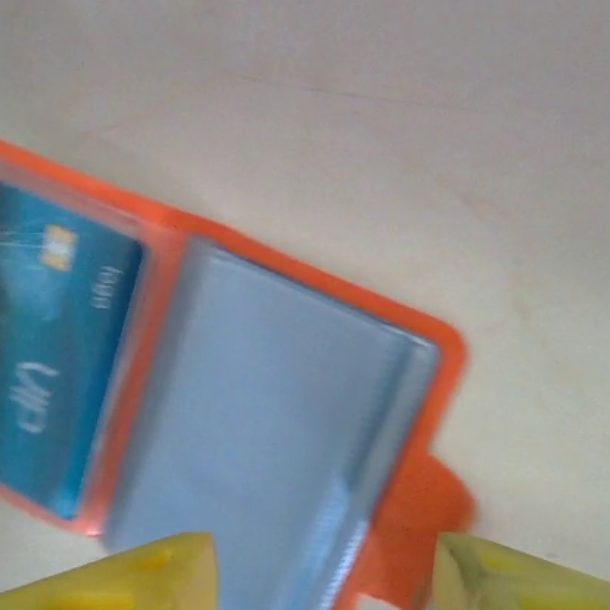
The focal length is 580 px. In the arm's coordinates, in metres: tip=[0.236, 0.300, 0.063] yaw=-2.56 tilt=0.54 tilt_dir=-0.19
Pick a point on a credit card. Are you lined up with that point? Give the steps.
Credit card: at (41, 367)
Where the gripper would land: (403, 477)
Offset right in the picture ~ -0.100 m
Offset up in the picture ~ 0.023 m
Picture right, in the arm's axes = (cos(yaw), sin(yaw)) = (cos(-2.56), sin(-2.56)) = (-0.836, -0.549)
Picture up, in the arm's axes = (-sin(yaw), cos(yaw)) = (0.549, -0.836)
Move = offset right * picture right + offset up * picture up = -0.100 * (-0.836, -0.549) + 0.023 * (0.549, -0.836) = (0.096, 0.036) m
Target = tip + move = (0.236, 0.300) + (0.096, 0.036) = (0.332, 0.336) m
Distance to move = sqrt(0.096**2 + 0.036**2) = 0.103 m
Lined up (within 0.02 m)? 0.103 >= 0.02, so no
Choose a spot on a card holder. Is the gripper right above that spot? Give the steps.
Card holder: at (438, 509)
Where the gripper would land: (403, 477)
Offset right in the picture ~ 0.007 m
Offset up in the picture ~ -0.007 m
Picture right, in the arm's axes = (cos(yaw), sin(yaw)) = (cos(-2.56), sin(-2.56)) = (-0.836, -0.549)
Picture up, in the arm's axes = (-sin(yaw), cos(yaw)) = (0.549, -0.836)
Move = offset right * picture right + offset up * picture up = 0.007 * (-0.836, -0.549) + (-0.007) * (0.549, -0.836) = (-0.010, 0.002) m
Target = tip + move = (0.236, 0.300) + (-0.010, 0.002) = (0.226, 0.302) m
Distance to move = sqrt((-0.010)**2 + 0.002**2) = 0.010 m
Lined up (within 0.02 m)? 0.010 < 0.02, so yes
